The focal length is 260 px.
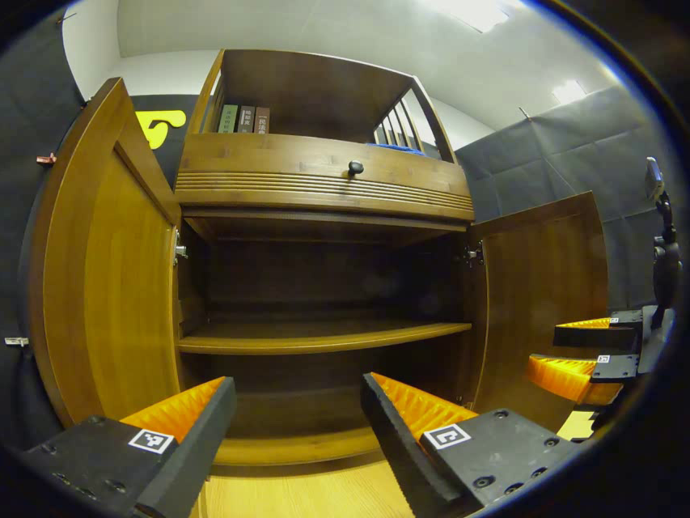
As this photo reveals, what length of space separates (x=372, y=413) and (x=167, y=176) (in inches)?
34.29

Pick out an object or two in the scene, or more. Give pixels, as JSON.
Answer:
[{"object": "bare wooden shelf", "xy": [319, 335]}]

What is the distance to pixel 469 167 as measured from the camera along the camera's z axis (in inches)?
50.44

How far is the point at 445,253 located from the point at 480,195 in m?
0.91

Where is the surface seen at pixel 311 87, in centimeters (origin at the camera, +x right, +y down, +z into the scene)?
(-7.4, -61.6, 65.0)

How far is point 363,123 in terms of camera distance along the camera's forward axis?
33.97 inches

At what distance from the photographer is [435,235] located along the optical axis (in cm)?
56.7

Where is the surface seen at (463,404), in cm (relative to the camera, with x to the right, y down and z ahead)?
(28.7, 35.9, 45.1)

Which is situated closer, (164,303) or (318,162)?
(164,303)

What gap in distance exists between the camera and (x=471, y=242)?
49.1 cm

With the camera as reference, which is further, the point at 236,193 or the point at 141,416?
the point at 236,193

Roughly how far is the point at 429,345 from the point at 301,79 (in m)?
0.93

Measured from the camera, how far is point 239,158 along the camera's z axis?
348 millimetres

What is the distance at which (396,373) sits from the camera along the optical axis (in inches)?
28.31

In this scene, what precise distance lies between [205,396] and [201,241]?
472mm

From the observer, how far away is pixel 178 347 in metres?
0.29

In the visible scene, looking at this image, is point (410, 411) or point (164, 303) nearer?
point (410, 411)

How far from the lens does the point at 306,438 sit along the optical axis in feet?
1.44
